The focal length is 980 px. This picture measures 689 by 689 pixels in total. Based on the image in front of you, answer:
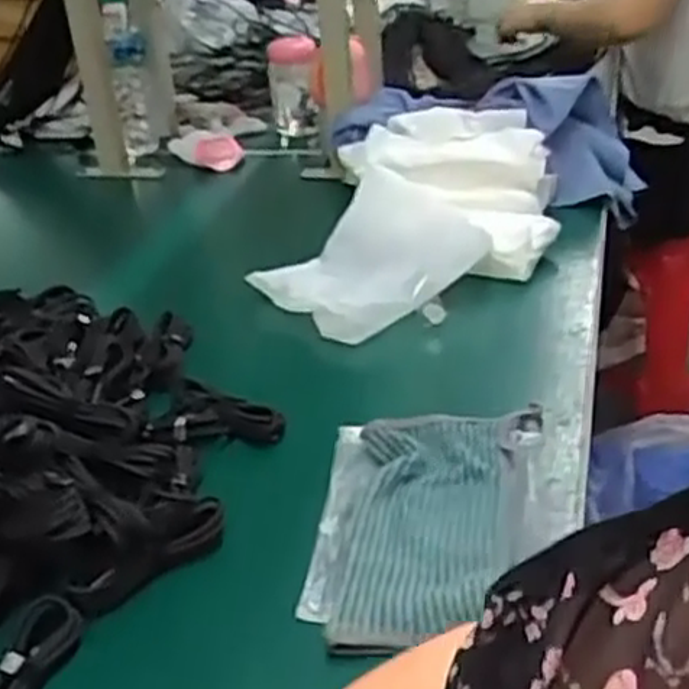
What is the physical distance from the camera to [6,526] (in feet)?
1.96

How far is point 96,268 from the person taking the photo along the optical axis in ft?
4.74

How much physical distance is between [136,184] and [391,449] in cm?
76.6

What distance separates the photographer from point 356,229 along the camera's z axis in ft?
3.15

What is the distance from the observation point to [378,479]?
0.68m

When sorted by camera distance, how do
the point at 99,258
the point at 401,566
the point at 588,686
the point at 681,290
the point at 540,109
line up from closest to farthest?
the point at 588,686, the point at 401,566, the point at 540,109, the point at 99,258, the point at 681,290

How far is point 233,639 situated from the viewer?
2.080 ft

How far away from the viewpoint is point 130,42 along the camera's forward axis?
1.33m

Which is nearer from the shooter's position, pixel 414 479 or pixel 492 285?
pixel 414 479

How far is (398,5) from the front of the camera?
2.01m

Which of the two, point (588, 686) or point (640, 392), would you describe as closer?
point (588, 686)

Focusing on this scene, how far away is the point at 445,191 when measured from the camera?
103.8cm

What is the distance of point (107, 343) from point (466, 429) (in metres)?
0.31

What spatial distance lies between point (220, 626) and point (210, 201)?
0.74 metres

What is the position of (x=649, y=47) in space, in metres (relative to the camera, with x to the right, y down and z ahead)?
(0.452, -0.441, 1.451)

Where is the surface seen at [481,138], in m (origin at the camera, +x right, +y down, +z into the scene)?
(0.149, -0.224, 1.068)

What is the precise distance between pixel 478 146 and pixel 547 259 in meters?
0.17

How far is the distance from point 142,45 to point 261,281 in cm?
54.5

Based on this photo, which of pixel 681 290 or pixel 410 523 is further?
pixel 681 290

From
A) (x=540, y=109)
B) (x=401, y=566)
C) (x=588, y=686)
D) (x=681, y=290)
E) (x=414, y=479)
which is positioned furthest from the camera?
(x=681, y=290)

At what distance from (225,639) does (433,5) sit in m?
1.67

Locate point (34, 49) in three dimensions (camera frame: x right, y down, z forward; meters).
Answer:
(-0.450, -0.427, 1.444)

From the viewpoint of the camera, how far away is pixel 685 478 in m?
1.50
